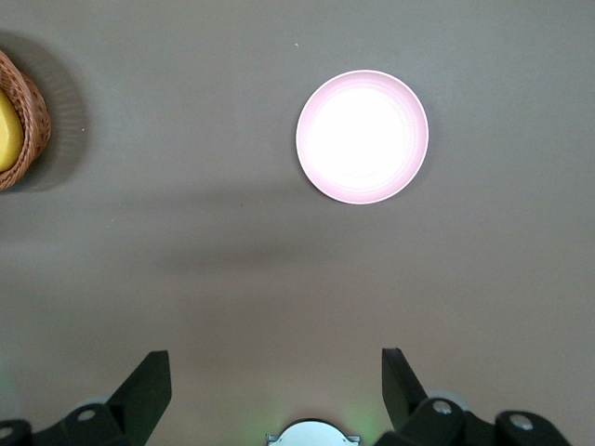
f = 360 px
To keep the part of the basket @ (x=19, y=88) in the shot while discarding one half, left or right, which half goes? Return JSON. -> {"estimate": "right"}
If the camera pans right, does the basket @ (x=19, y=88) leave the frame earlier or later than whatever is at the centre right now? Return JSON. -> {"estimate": "earlier"}
